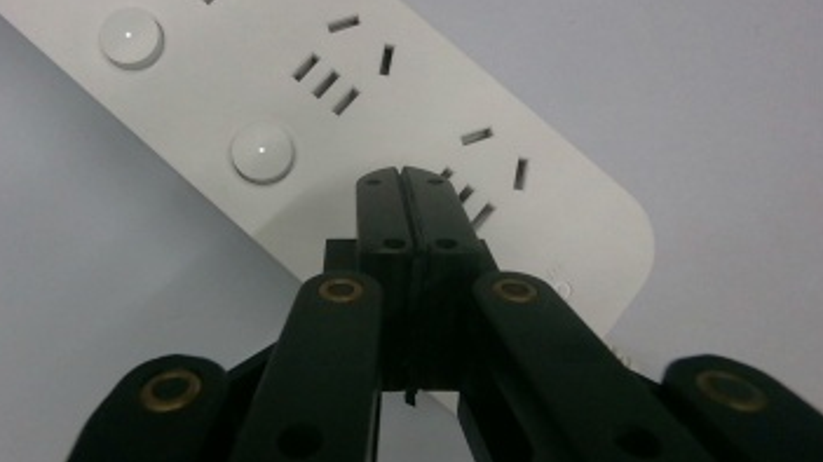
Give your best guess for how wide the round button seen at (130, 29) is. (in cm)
My estimate is 1.5 cm.
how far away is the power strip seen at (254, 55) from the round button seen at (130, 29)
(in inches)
Close to 1.2 in.
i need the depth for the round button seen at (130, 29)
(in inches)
Maybe 4.8 in.
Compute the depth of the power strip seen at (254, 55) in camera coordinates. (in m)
It's roughly 0.124 m from the lens.
